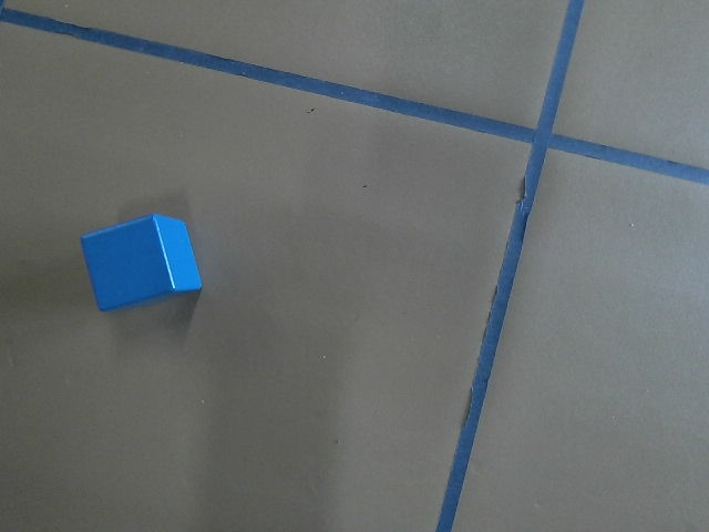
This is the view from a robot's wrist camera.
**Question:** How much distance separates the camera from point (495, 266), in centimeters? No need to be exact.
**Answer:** Approximately 35 cm

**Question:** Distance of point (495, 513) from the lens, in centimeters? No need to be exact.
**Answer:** Approximately 35 cm

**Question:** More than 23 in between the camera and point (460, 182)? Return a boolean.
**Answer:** False

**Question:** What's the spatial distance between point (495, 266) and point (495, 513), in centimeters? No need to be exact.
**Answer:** Approximately 17 cm

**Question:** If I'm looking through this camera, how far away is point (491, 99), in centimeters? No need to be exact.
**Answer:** Approximately 35 cm

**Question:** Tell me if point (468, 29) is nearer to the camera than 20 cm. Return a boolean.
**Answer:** False

